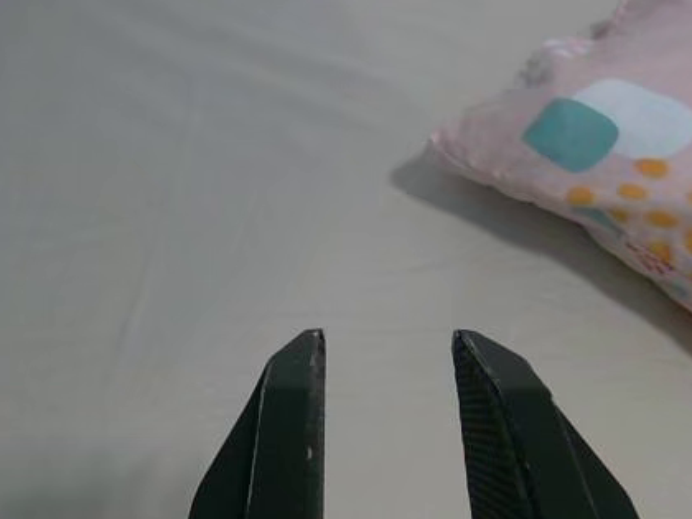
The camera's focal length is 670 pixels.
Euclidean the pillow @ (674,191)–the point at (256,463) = 36 cm
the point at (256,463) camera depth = 8 cm
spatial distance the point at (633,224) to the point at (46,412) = 37 cm
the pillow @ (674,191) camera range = 37 cm
